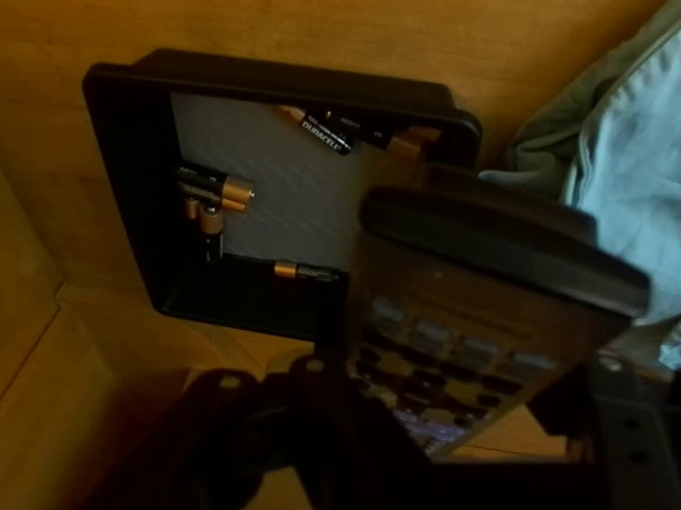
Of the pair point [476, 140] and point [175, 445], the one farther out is point [476, 140].
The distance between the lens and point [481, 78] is 25cm.
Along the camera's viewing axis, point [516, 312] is 10cm out.
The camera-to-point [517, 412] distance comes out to 47cm.
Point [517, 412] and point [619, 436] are 40cm apart.
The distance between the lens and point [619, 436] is 9cm.
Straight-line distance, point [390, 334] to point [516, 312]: 3cm.
